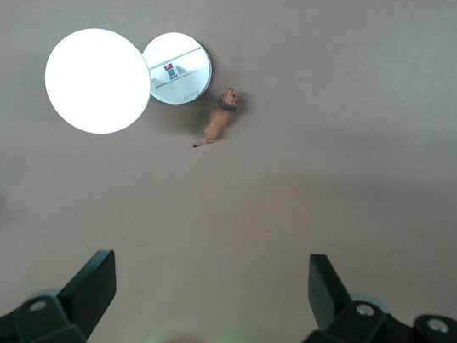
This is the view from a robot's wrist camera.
[request] What advance is still needed to bring the fingertips level with the lion statue at column 219, row 115, in m? Number only.
[reply] 0.381
[request] Up-down offset from the TCP line to the lion statue at column 219, row 115, per the wrist camera, in m? Number only. Positive means up.
[reply] 0.083
